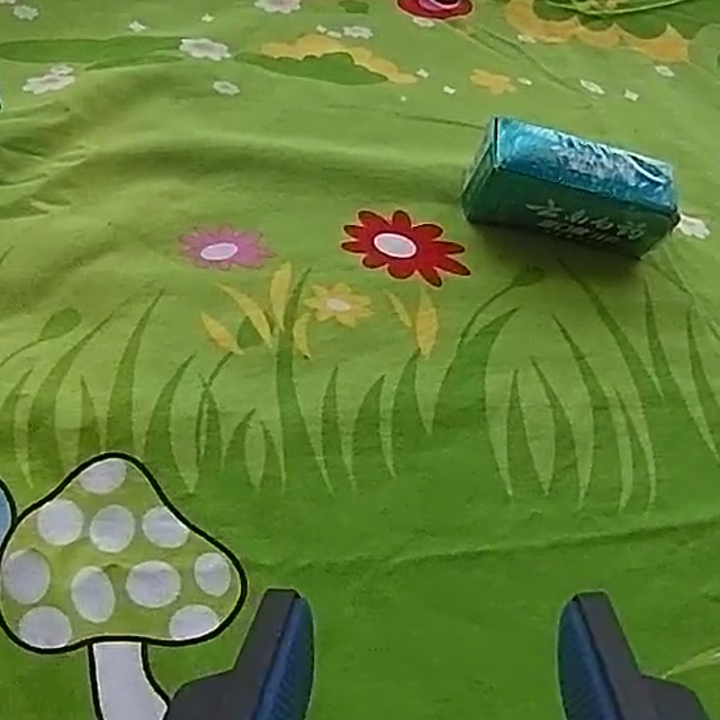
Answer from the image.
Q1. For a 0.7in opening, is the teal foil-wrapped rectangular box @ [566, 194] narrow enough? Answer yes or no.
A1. no

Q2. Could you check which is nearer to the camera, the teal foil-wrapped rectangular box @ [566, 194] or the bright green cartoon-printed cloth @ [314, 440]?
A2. bright green cartoon-printed cloth

